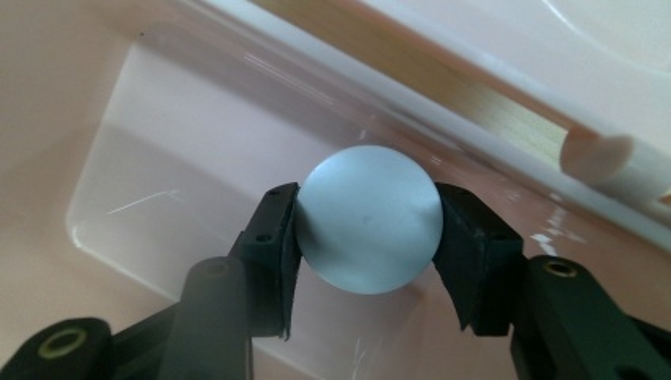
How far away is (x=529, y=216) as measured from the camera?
18.1 centimetres

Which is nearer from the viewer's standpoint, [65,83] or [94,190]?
[65,83]

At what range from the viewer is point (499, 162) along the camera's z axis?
0.18m

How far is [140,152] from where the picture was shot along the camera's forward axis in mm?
189

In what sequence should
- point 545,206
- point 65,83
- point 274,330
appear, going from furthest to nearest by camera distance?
point 545,206
point 65,83
point 274,330

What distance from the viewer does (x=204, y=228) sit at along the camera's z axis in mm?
194

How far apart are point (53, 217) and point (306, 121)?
0.504 feet

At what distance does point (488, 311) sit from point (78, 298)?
8.30 inches

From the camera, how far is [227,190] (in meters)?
0.19

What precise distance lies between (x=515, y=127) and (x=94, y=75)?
8.38 inches

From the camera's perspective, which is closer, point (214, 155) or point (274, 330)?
point (274, 330)

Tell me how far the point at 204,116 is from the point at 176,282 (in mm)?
99

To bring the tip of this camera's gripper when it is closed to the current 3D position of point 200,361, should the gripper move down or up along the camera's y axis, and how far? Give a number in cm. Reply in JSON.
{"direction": "down", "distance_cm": 1.8}

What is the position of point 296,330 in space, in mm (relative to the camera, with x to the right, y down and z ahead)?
(-23, 83, 203)

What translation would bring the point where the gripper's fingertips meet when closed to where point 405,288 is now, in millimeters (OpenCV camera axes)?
(31, 49, 81)

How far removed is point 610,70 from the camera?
16.5 cm

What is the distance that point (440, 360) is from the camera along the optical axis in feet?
0.66

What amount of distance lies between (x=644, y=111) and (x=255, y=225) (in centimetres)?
19.6

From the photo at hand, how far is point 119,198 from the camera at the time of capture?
19.5 cm

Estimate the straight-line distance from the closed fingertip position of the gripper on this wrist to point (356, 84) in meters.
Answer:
0.08

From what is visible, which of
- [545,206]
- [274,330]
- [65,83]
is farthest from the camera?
[545,206]

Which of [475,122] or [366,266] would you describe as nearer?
[366,266]

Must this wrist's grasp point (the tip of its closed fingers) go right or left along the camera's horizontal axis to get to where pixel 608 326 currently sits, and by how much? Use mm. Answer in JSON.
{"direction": "right", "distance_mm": 34}

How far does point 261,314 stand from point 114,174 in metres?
0.16

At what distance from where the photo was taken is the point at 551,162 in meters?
0.17

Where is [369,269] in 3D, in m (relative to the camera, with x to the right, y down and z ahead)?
(0.009, 0.021, 0.090)

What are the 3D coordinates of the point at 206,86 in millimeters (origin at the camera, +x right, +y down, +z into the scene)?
(-67, -54, 180)
